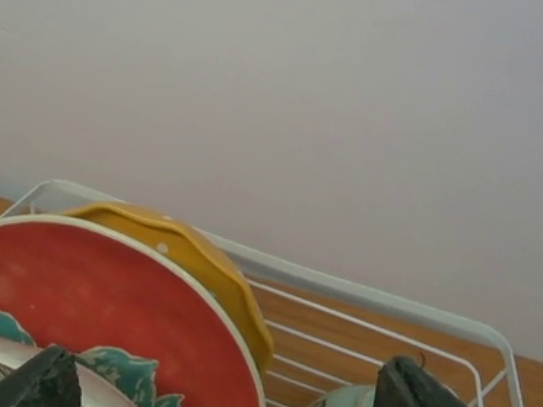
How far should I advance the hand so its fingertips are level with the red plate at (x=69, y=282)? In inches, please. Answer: About 7.1 inches.
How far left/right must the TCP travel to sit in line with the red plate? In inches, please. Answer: 3.5 inches left.
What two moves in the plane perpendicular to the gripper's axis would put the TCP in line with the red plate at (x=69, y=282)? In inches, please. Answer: 3.5 inches left, 4.8 inches down.
